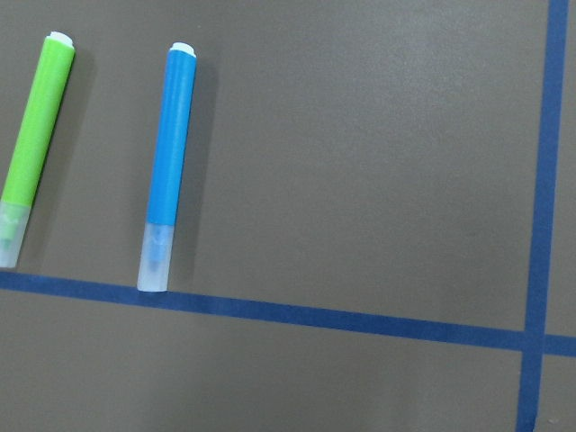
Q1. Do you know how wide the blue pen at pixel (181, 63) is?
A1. Maybe 0.6 in.

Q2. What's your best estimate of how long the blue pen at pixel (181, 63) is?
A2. I'd put the blue pen at pixel (181, 63) at 5.2 in.

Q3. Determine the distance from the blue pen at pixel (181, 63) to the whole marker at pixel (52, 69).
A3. That's roughly 2.9 in.

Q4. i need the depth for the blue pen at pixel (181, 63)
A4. It's roughly 8.7 in from the lens.

